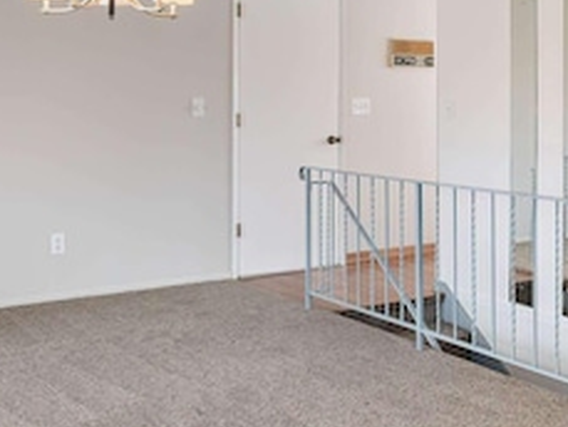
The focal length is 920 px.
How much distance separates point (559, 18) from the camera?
4831 mm

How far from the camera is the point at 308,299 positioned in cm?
538

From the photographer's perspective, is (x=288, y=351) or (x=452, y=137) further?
(x=452, y=137)

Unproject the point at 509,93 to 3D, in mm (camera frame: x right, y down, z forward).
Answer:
(1313, -696, 5223)

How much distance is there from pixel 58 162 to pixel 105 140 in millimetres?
309

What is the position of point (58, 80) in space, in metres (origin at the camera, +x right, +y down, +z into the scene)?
(-1.32, -0.79, 5.49)

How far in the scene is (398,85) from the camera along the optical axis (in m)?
6.83

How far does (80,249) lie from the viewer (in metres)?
5.70

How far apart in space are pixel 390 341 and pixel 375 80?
8.67 ft

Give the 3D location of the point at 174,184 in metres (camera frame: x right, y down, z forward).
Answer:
(-0.68, -0.19, 5.95)

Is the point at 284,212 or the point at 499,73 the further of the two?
the point at 284,212

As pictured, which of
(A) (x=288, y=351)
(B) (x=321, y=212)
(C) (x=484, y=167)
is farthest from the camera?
(B) (x=321, y=212)

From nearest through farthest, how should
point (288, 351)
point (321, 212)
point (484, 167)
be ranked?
point (288, 351) → point (484, 167) → point (321, 212)

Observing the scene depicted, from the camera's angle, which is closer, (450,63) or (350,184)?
(450,63)

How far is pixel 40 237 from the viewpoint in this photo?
219 inches

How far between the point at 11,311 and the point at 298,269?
1969mm

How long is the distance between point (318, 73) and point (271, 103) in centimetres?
44

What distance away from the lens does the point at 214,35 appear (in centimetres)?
598

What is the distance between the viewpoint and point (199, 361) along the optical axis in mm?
4375

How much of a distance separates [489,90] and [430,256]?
211 centimetres

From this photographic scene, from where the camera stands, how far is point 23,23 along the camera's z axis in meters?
5.35

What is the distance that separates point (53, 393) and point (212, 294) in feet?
6.01

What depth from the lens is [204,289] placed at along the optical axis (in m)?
5.88
